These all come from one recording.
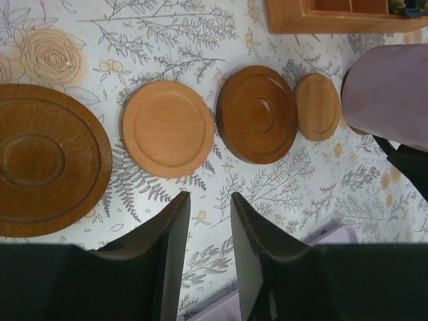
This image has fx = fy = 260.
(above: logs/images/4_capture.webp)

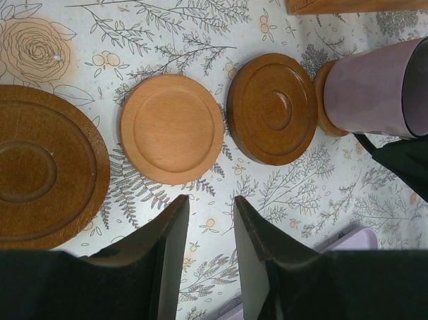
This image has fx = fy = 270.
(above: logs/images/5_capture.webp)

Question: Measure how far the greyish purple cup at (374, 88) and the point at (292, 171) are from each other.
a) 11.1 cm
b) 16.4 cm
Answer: a

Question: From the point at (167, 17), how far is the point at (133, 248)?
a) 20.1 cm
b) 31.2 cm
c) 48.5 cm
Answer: a

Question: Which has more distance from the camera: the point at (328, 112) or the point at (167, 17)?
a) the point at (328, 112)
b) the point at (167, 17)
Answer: a

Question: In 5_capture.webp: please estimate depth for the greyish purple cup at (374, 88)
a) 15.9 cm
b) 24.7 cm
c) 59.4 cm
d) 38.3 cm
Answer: b

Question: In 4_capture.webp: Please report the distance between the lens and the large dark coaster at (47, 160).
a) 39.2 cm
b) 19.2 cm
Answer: b

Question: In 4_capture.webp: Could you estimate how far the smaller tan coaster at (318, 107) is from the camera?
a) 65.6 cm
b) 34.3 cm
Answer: b

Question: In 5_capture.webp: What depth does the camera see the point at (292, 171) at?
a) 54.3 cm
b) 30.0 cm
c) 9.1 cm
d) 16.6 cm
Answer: b

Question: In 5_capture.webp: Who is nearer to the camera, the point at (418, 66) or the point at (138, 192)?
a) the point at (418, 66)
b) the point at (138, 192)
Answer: b

